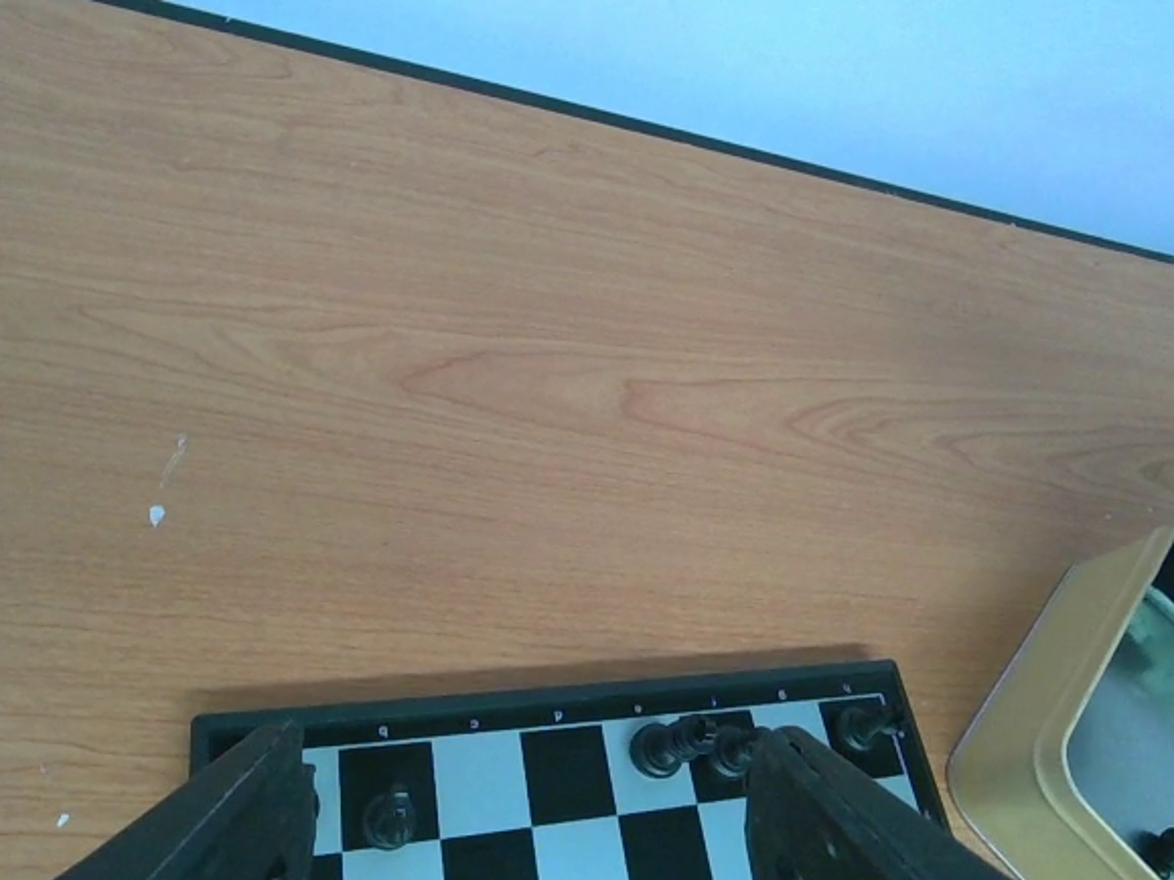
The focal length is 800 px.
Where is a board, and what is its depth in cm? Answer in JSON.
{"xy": [552, 860], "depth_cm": 26.5}
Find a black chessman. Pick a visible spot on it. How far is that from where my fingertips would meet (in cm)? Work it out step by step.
Where the fingertips would meet: pixel (532, 779), depth: about 9.5 cm
Black chessman: pixel (659, 745), depth: about 28.2 cm
Forward = object depth - fingertip depth = 28.2 - 9.5 = 18.7 cm
Right of the fingertips: about 4.8 cm
Down from the fingertips: about 5.6 cm
Distance = sqrt(forward^2 + right^2 + down^2) = sqrt(18.7^2 + 4.8^2 + 5.6^2) = 20.1 cm
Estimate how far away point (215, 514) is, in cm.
30.5
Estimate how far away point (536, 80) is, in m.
0.496
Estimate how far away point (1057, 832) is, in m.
0.310
